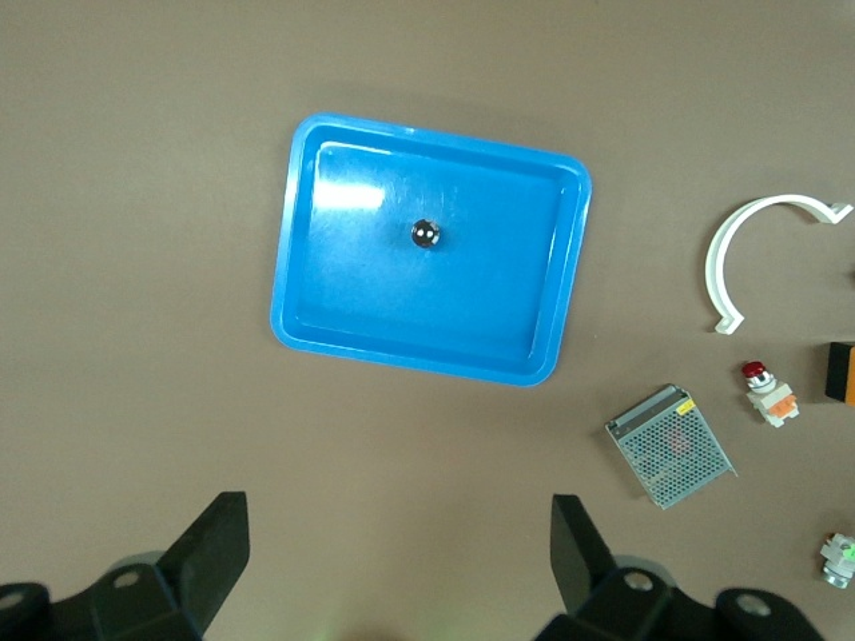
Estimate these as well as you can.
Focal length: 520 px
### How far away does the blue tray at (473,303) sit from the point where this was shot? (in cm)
62.0

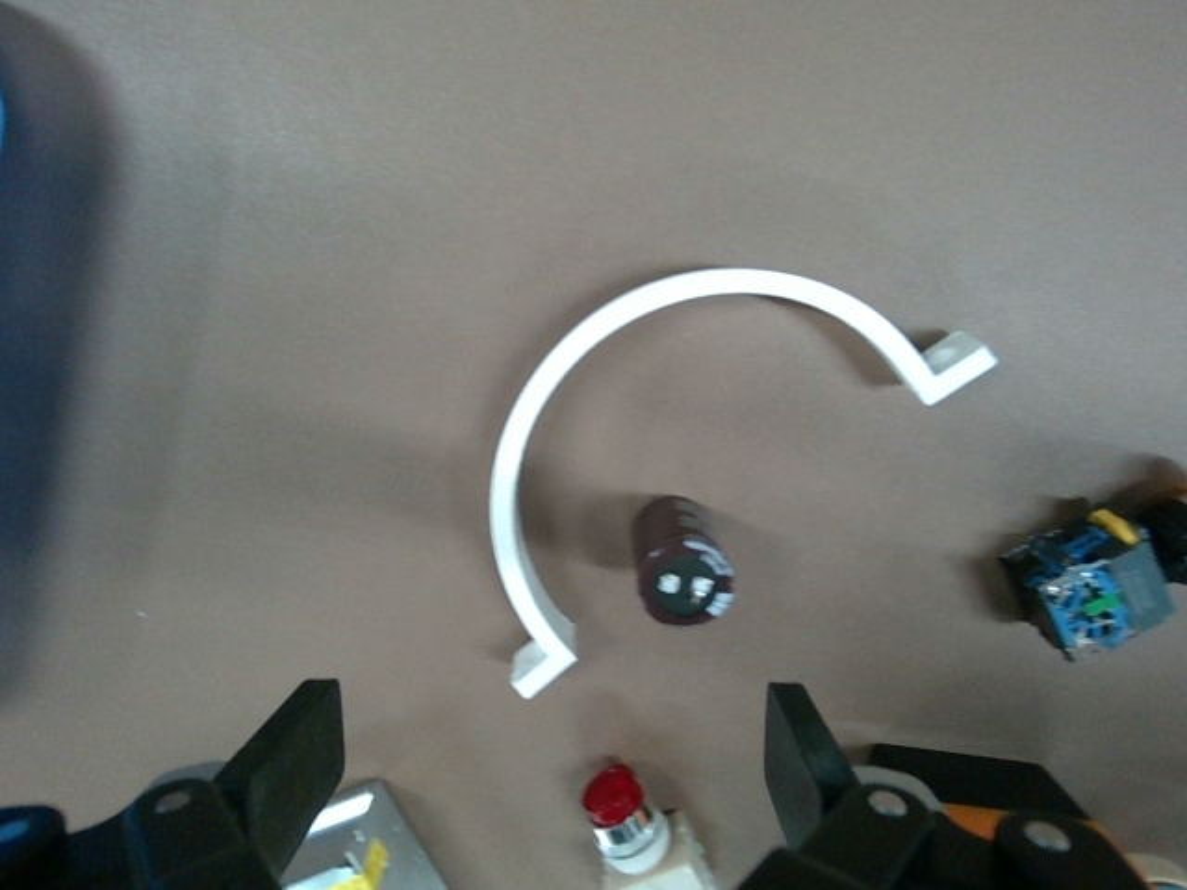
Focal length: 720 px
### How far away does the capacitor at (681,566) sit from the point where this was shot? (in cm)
22.3

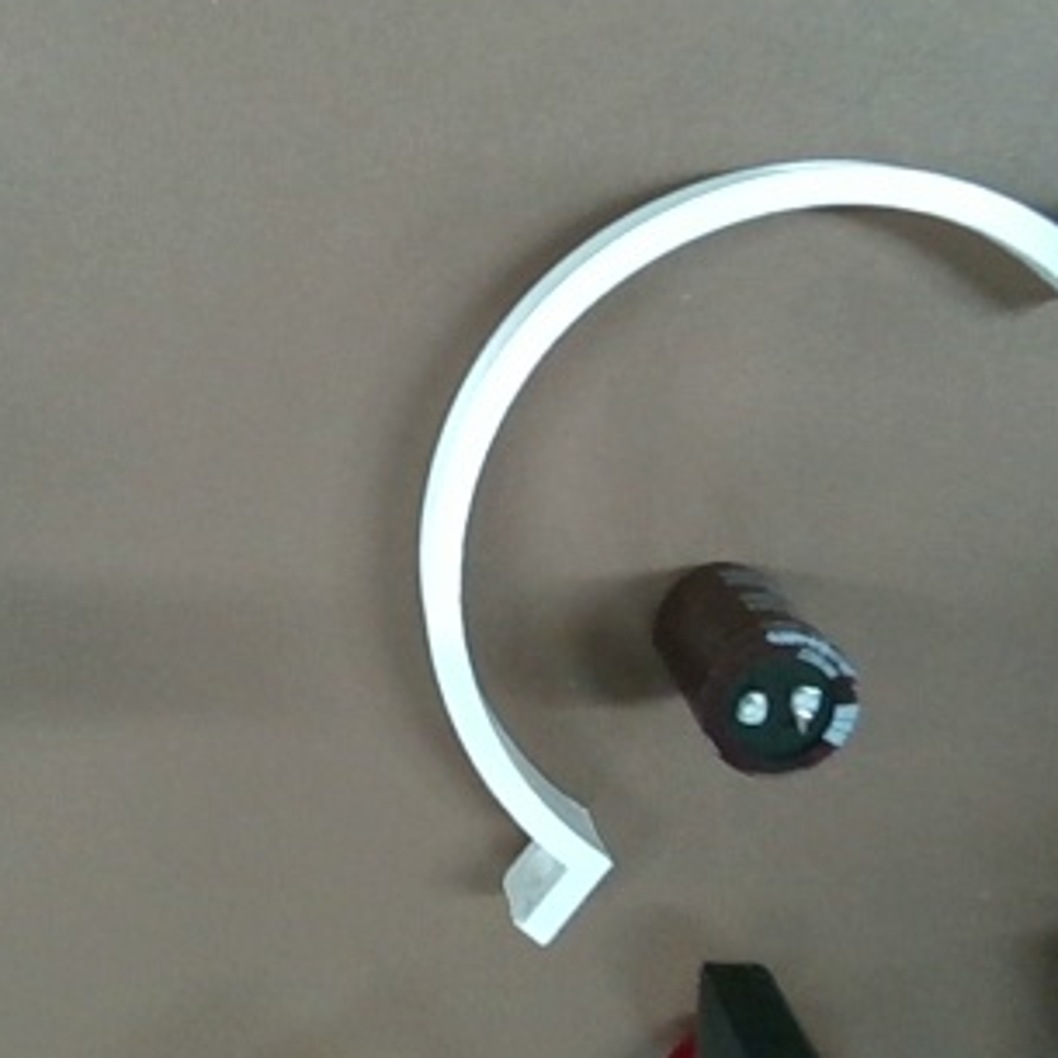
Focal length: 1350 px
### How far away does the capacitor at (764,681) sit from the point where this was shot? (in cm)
25.3

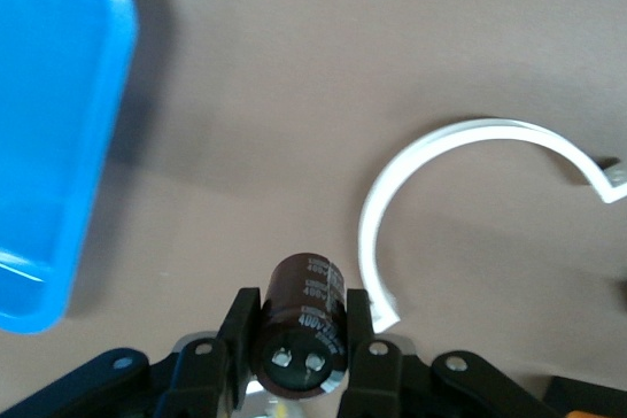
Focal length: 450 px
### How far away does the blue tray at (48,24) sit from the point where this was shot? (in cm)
27.8

